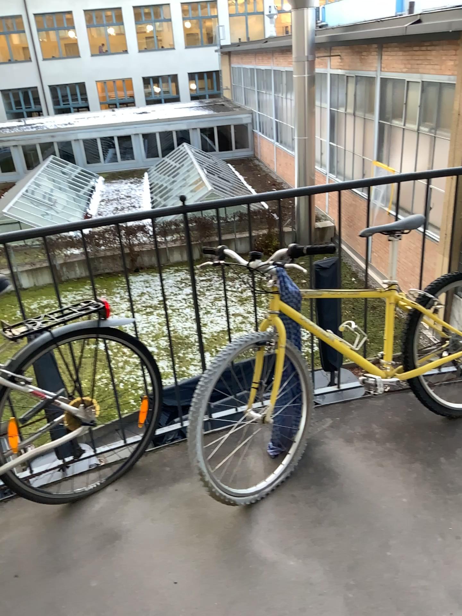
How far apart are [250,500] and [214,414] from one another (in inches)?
16.8

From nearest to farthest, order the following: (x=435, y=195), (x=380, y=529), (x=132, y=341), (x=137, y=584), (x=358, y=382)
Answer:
1. (x=137, y=584)
2. (x=380, y=529)
3. (x=132, y=341)
4. (x=435, y=195)
5. (x=358, y=382)

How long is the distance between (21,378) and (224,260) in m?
0.83

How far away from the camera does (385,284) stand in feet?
7.15

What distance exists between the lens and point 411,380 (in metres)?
2.15

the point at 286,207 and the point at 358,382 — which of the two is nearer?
the point at 286,207

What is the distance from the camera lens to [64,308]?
1.85m

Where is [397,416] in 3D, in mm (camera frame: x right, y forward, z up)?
(738, 2262, -508)

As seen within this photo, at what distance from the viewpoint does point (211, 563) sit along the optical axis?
66.0 inches

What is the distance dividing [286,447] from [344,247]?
0.88 metres

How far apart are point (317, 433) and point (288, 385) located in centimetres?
26

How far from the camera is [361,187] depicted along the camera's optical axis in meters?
2.11

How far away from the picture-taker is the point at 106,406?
2012 mm

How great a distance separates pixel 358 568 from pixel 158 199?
1.44m

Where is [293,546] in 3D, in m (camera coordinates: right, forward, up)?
(0.21, 1.71, -0.82)

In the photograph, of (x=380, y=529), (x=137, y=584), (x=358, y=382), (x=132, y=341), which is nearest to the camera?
(x=137, y=584)

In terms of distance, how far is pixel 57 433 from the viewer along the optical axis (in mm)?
1868

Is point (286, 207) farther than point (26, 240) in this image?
Yes

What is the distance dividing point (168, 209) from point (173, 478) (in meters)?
1.05

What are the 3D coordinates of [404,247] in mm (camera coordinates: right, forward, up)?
(759, 2230, 233)

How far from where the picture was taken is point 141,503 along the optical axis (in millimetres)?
1926

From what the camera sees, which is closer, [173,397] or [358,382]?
[173,397]

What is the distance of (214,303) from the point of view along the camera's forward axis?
2078mm
